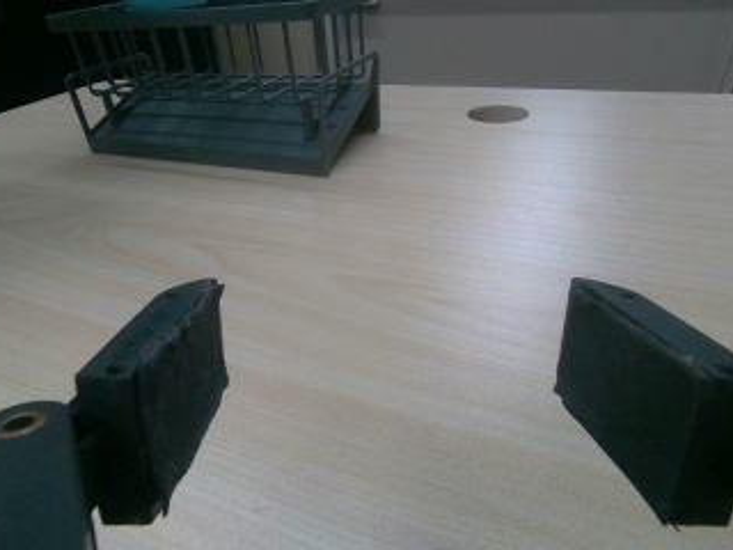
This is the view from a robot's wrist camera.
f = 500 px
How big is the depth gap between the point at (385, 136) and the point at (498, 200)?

9.6cm

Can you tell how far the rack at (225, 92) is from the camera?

39.1cm

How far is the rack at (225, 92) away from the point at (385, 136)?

13.3cm

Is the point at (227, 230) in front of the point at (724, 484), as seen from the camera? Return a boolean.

false

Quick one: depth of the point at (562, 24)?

143.9cm

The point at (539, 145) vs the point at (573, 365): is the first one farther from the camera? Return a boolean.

true

